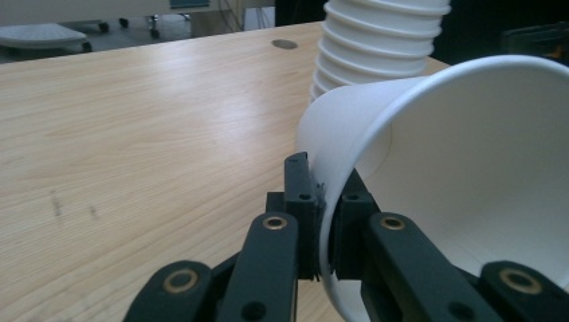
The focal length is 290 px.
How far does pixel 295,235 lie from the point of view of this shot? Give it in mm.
68 millimeters, roughly.
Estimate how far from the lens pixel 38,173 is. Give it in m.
Pixel 38,173 sits about 0.244 meters away.
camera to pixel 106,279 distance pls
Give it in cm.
Its depth is about 18.6 centimeters.
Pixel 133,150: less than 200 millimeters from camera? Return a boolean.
False
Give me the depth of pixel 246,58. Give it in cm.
Roughly 47.4 centimeters from the viewpoint.
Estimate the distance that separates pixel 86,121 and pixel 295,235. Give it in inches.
My estimate is 12.7 inches.
